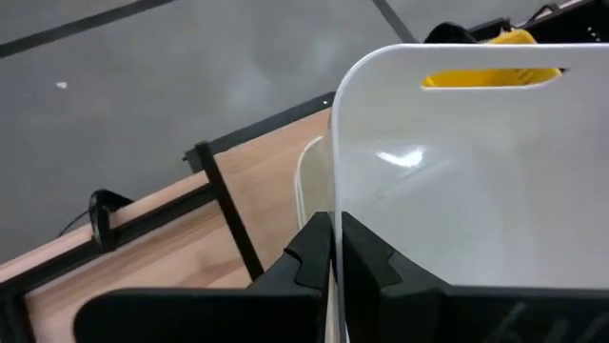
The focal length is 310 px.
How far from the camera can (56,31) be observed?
1.46m

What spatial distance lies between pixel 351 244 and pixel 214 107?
4.635 ft

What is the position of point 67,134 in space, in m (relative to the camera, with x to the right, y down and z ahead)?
(-1.028, -0.168, 1.308)

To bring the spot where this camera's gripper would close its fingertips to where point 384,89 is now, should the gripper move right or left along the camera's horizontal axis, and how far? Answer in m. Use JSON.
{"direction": "right", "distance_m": 0.023}

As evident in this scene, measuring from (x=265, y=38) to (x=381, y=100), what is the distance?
5.037 ft

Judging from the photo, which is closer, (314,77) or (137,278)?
(137,278)

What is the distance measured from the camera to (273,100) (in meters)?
1.42

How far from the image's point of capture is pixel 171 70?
1.43 metres

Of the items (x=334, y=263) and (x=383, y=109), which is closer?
(x=334, y=263)

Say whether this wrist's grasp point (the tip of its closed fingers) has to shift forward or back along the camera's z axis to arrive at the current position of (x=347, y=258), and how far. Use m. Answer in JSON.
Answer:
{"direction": "back", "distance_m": 0.030}

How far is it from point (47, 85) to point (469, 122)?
1784mm

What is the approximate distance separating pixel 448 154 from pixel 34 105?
1756mm

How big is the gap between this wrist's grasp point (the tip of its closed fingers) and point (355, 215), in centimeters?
4.6

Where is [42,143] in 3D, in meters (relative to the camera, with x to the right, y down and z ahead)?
(-1.119, -0.129, 1.290)

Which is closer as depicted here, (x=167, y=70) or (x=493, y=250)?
(x=493, y=250)

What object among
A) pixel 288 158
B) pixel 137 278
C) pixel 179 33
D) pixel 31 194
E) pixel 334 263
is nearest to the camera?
pixel 334 263

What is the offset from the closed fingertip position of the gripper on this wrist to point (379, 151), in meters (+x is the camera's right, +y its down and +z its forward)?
(0.027, -0.031, 0.048)

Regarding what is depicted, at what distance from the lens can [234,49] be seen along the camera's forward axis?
1487 millimetres

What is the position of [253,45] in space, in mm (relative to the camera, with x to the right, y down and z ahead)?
(-258, -627, 1499)

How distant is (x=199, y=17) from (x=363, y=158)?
1674mm

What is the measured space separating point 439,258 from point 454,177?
43mm

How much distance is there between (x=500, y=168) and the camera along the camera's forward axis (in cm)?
16.3

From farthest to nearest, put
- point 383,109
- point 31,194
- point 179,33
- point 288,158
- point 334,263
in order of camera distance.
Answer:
1. point 179,33
2. point 31,194
3. point 288,158
4. point 383,109
5. point 334,263

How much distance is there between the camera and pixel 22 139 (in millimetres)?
1290

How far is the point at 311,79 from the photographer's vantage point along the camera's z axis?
146.1 cm

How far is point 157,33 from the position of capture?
58.52 inches

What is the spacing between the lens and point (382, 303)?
0.06 metres
